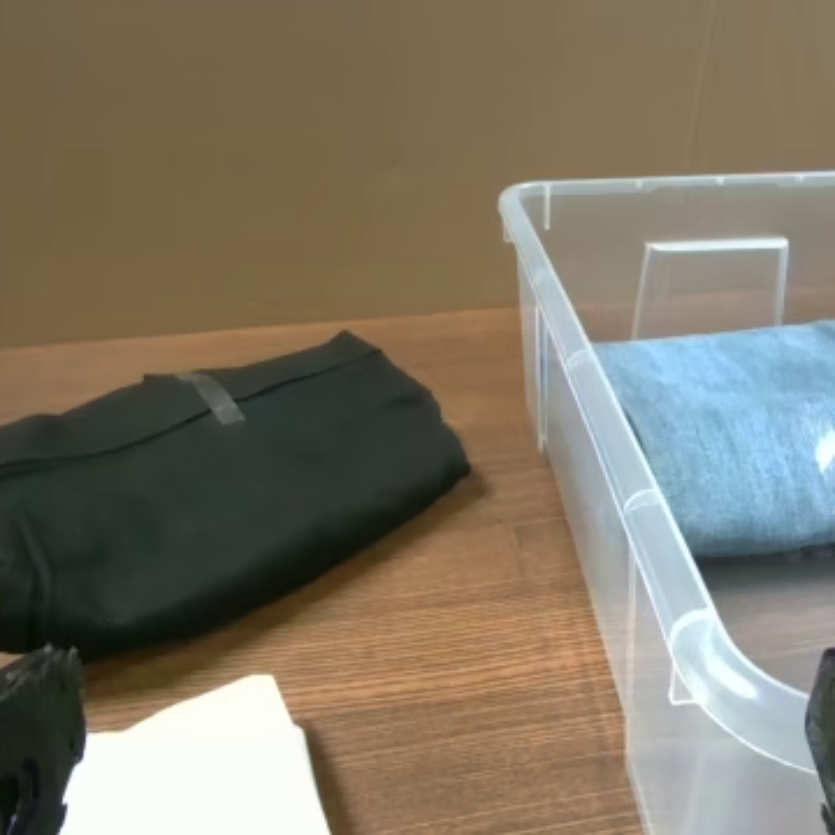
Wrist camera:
1. For the shortest reach from an image edge to the black garment at column 158, row 513, should the arm enter from the left or right edge?
left
2. Would turning the camera to the left make the black garment at column 158, row 513 drift toward the edge of the frame?
no
